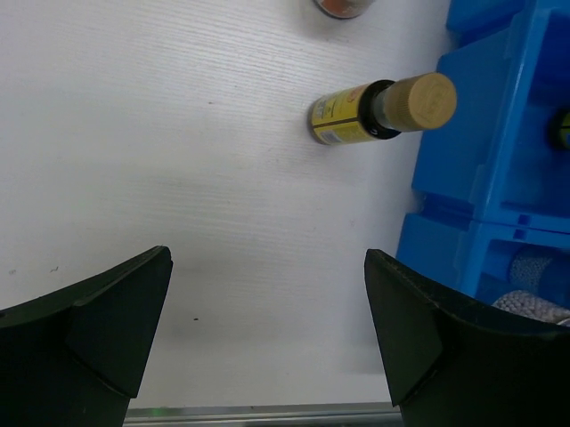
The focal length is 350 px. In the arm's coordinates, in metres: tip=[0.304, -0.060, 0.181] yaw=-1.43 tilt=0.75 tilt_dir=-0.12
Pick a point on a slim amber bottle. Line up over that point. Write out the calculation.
Slim amber bottle: pixel (383, 108)
Spot straight below the gripper: (230, 204)
Offset right in the picture ≈ 0.076 m
Offset up in the picture ≈ 0.068 m
Picture right, in the arm's axes = (cos(yaw), sin(yaw)) = (cos(-1.43), sin(-1.43)) = (0.140, -0.990)
Picture up, in the arm's axes = (-sin(yaw), cos(yaw)) = (0.990, 0.140)
Move = offset right × picture right + offset up × picture up = 0.076 × (0.140, -0.990) + 0.068 × (0.990, 0.140) = (0.078, -0.066) m
New position = tip + move = (0.304, -0.060) + (0.078, -0.066) = (0.382, -0.126) m
Distance to move = √(0.078² + (-0.066)²) = 0.102 m
Lined up before the move (within 0.02 m)? 0.102 ≥ 0.02, so no
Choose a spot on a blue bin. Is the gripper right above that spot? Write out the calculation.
Blue bin: pixel (490, 168)
Spot straight below the gripper: (230, 204)
Offset right in the picture ≈ 0.170 m
Offset up in the picture ≈ 0.033 m
Picture right, in the arm's axes = (cos(yaw), sin(yaw)) = (cos(-1.43), sin(-1.43)) = (0.140, -0.990)
Picture up, in the arm's axes = (-sin(yaw), cos(yaw)) = (0.990, 0.140)
Move = offset right × picture right + offset up × picture up = 0.170 × (0.140, -0.990) + 0.033 × (0.990, 0.140) = (0.056, -0.164) m
New position = tip + move = (0.304, -0.060) + (0.056, -0.164) = (0.360, -0.224) m
Distance to move = √(0.056² + (-0.164)²) = 0.173 m
Lined up (within 0.02 m)? 0.173 ≥ 0.02, so no
